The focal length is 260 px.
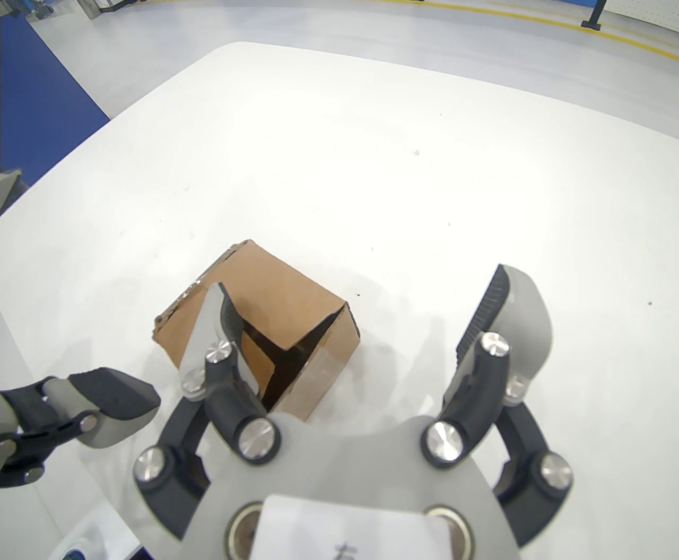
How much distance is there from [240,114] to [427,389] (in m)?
0.431

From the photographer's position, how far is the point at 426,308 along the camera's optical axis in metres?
0.208

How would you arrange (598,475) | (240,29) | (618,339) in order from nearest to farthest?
(598,475) < (618,339) < (240,29)

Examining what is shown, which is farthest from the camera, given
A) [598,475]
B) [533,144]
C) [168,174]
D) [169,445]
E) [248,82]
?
[248,82]

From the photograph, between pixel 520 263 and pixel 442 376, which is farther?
pixel 520 263

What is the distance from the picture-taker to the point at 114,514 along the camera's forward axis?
0.506ft

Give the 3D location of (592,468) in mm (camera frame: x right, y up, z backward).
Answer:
(155, -127, -146)

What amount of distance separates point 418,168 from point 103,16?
7.076 metres

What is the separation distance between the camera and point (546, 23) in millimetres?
1898

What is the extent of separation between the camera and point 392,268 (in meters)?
0.228

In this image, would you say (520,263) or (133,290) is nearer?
(520,263)

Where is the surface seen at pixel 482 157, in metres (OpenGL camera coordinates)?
(0.154, 0.124, -0.284)

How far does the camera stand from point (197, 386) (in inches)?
3.02

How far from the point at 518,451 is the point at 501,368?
2.7 cm

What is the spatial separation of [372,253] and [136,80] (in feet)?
10.788

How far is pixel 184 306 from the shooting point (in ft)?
0.447

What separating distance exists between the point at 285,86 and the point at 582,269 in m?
0.462

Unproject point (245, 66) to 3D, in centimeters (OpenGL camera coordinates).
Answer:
(-18.7, 37.5, -45.5)

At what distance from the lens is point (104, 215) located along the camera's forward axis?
0.302 m

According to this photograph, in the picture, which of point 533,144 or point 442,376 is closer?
point 442,376

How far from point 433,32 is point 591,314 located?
2.673 metres

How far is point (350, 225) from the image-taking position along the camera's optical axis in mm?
255

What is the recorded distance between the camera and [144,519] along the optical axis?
0.501 ft
